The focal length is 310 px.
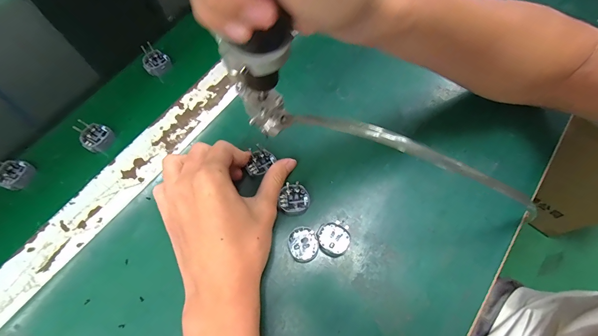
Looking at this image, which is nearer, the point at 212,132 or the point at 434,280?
the point at 434,280

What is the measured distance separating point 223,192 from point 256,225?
3.6 centimetres

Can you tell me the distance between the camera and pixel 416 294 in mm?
249

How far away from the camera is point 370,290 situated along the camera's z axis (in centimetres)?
25.0

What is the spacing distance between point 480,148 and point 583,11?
0.290 m

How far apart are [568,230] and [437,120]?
95.9 cm

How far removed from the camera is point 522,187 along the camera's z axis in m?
0.286

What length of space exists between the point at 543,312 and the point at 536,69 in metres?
0.297

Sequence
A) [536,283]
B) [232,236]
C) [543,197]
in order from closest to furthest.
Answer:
[232,236] → [543,197] → [536,283]

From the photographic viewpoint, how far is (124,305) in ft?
0.818

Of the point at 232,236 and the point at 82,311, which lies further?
the point at 82,311

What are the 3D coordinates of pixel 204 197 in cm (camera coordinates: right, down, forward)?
(-6.6, 2.1, 21.6)

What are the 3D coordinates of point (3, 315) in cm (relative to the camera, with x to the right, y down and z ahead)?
(-24.0, 11.9, 24.9)

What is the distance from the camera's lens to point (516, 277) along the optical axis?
39.51 inches

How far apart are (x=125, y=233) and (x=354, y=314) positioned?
0.676ft

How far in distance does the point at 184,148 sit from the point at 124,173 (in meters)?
0.060

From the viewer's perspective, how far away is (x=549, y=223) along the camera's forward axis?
94.7 centimetres

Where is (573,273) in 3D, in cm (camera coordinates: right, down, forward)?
(85.6, 33.0, 95.8)

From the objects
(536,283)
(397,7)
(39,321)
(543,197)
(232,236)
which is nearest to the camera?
(397,7)

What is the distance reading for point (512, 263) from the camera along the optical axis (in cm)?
101.0

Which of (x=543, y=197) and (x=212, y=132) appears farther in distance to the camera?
(x=543, y=197)

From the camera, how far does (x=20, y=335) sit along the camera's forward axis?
0.772 ft

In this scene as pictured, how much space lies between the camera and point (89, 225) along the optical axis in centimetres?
27.7
